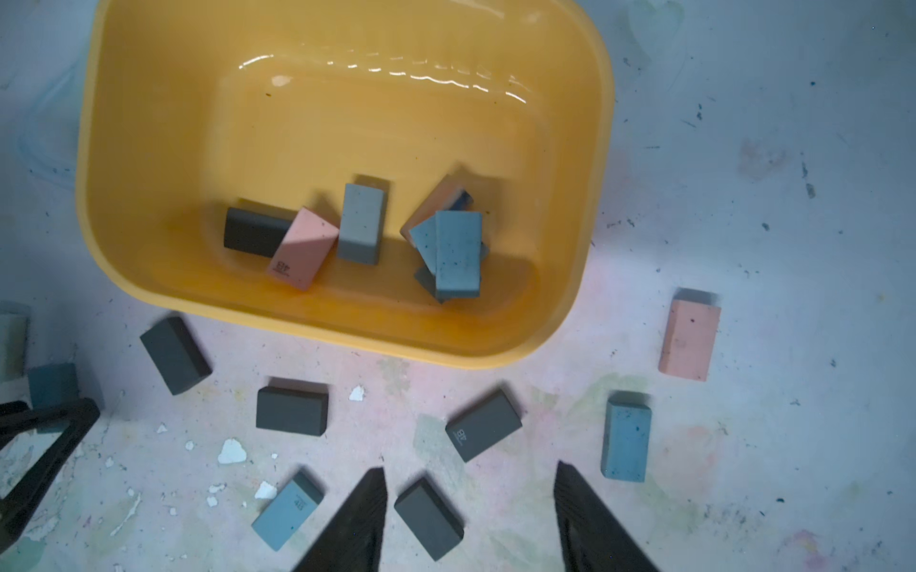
Before approaching the blue eraser at (287, 511), the arm must first move 11.8 centimeters left and 13.1 centimeters down.
Aligning the TCP with the pink eraser at (692, 318) requires a shift to the right.
The straight-line distance between the gripper tips and the yellow box at (259, 102) is 24.4 centimeters.
With respect to the fingers, the teal eraser at (364, 199) is located on the left.
The gripper's remaining advance to be level with the teal eraser at (364, 199) is 14.0 centimeters.
In the end effector's frame, the teal eraser at (364, 199)'s up/down displacement from the approach line is 4.8 centimeters up.
